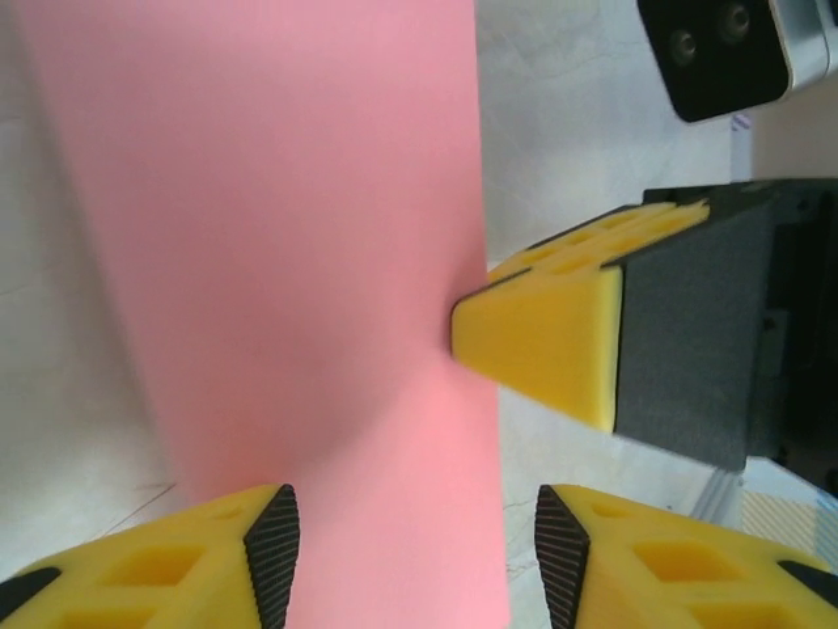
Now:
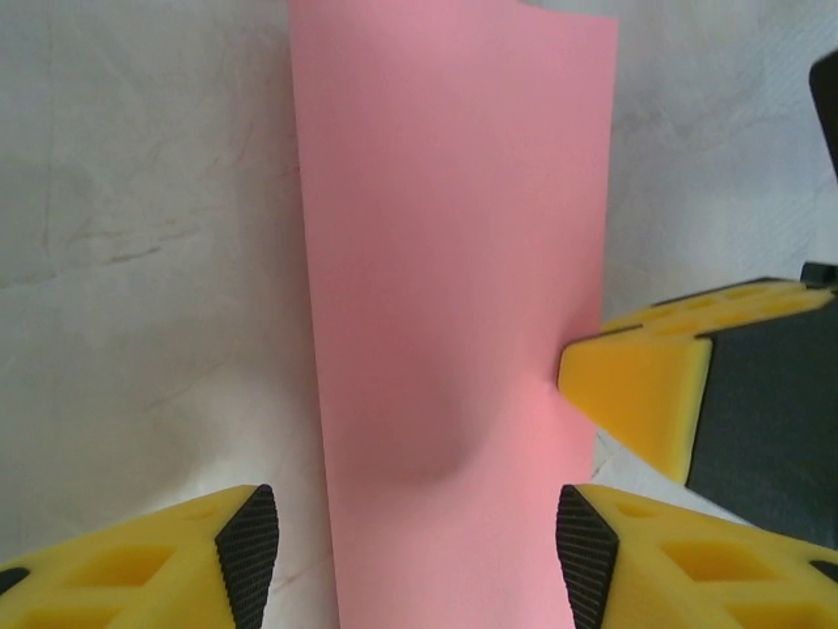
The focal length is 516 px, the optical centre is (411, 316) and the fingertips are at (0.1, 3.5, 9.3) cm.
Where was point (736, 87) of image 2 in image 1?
[576, 20]
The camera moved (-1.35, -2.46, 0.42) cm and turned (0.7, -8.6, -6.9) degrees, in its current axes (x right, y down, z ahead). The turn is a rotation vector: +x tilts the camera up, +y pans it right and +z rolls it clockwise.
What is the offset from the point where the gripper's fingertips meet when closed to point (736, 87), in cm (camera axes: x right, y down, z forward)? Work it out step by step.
Same point in image 1: (576, 20)
Lens distortion: small
Corrected for the turn = (576, 20) rotated by (-0.7, 8.6, 6.9) degrees = (702, 37)
Shift in y = 37 - 87 = -50 px
Pixels from centre = 37 - 316 = -279 px
Depth = (focal length * move down - pixels from centre * move ahead) / shift = (516 * (-2.46) - (-279) * 0.42) / (-50) = (-1269.36 - (-117.18)) / (-50) = -1152.18 / (-50) = 23.0 cm
Right of the camera ≈ 14.7 cm
Down from the camera ≈ -10.4 cm
Offset = (right, down, depth) - fingertips = (14.7, -10.4, 23.0) - (0.1, 3.5, 9.3) = (14.6, -13.9, 13.7) cm
Is that point where the fingertips would close? no
